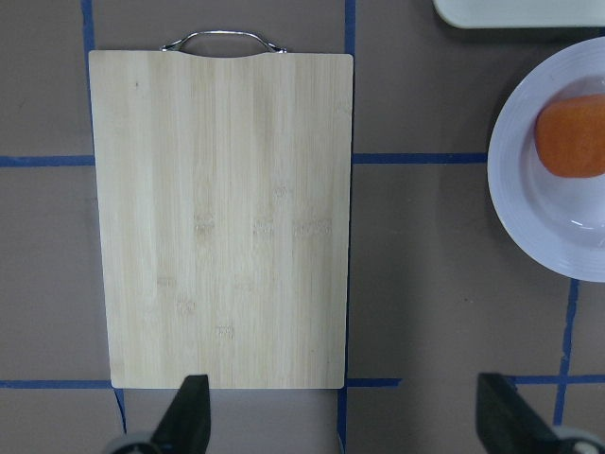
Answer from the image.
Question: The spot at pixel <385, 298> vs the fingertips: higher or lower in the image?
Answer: Higher

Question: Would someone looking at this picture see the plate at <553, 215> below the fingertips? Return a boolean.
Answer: False

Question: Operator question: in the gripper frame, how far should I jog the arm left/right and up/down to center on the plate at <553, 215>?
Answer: Right by 9.1 in and up by 1.6 in

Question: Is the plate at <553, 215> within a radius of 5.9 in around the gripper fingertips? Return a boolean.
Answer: False

